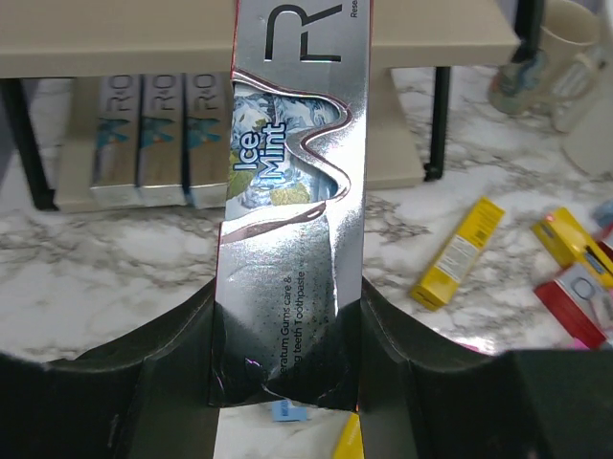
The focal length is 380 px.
- To pick up the matte yellow carton at pixel (442, 279), how wide is it across? Use cm. A rough figure will do. Digits only.
= 4
- Can you tell how far the matte yellow carton at pixel (442, 279) is from the camera? Use cm. A rough figure will do. Digits only.
= 43
